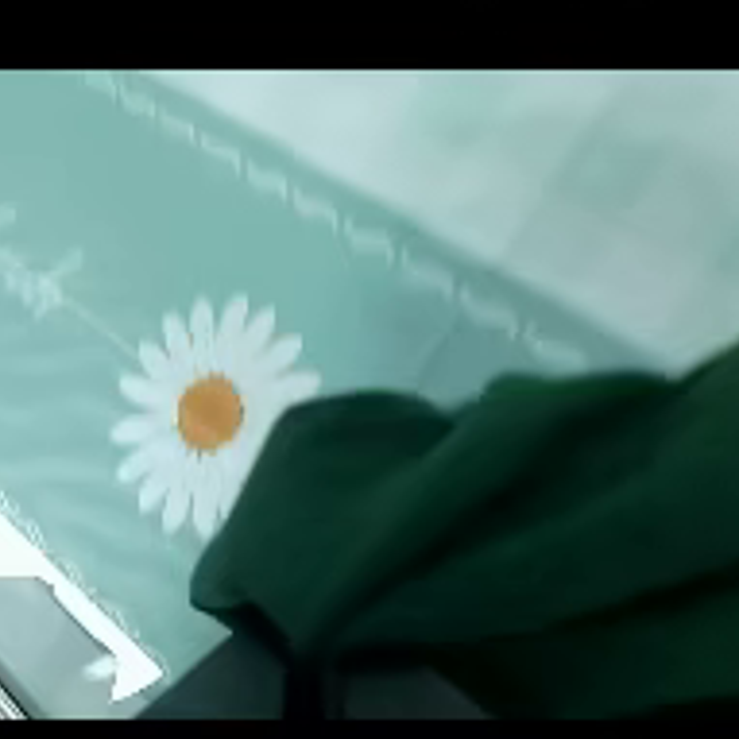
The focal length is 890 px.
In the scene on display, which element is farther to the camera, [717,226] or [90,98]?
[90,98]

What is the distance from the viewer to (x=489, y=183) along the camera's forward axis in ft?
1.347

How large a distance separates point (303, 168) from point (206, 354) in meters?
0.106

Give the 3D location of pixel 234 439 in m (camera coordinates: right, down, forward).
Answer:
(-0.067, 0.035, 0.438)

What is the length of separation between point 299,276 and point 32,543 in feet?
0.710

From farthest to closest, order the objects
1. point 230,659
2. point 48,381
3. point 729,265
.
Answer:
point 48,381, point 729,265, point 230,659

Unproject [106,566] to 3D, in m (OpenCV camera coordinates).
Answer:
(-0.140, 0.105, 0.456)

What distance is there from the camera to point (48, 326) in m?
0.506

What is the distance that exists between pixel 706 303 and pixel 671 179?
5.4 cm

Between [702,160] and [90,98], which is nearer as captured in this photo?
[702,160]

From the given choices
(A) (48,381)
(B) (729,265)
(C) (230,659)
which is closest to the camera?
(C) (230,659)

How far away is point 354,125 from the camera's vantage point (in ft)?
1.468

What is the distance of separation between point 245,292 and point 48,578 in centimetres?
19.4

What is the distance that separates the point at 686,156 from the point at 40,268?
0.351 m

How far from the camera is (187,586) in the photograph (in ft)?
1.416

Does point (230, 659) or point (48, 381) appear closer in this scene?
point (230, 659)

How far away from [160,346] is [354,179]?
133mm

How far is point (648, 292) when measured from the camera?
0.371 metres

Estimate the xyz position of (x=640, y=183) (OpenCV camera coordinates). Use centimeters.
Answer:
(11.0, -7.6, 38.3)

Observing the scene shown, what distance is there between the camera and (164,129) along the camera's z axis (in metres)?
0.499

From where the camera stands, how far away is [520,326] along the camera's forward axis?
39.0cm

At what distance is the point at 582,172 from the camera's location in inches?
15.52

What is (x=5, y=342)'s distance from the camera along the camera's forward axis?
518mm
